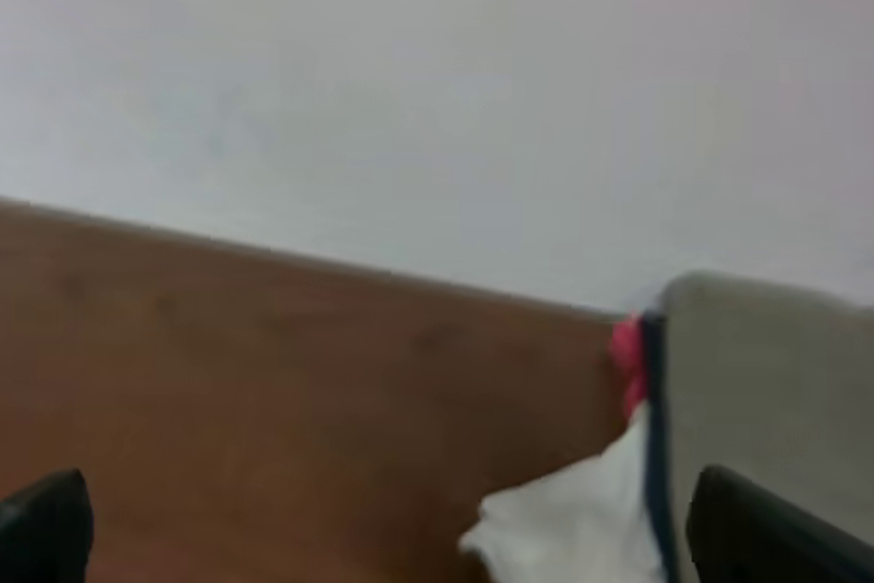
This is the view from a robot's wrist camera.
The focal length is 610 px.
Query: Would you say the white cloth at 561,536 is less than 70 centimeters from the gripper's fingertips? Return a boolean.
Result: True
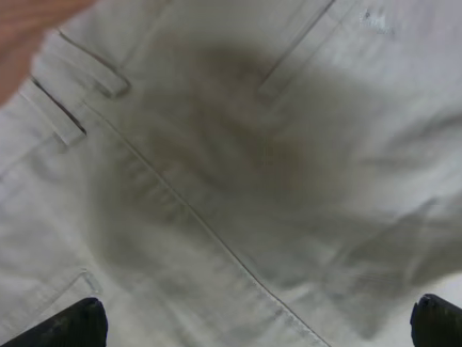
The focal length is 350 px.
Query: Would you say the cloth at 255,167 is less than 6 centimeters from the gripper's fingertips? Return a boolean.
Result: False
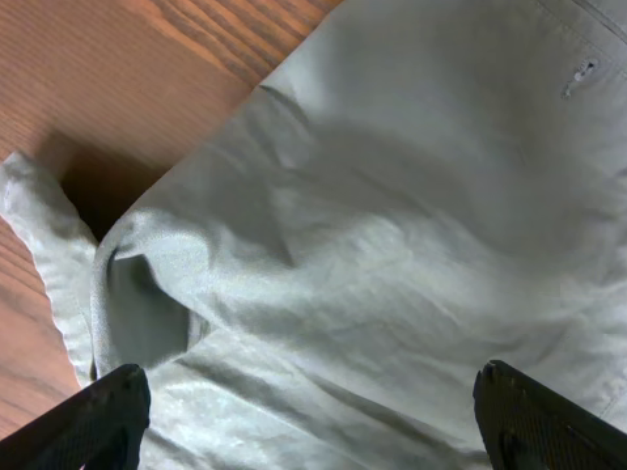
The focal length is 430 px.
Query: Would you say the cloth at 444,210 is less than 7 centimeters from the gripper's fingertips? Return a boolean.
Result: False
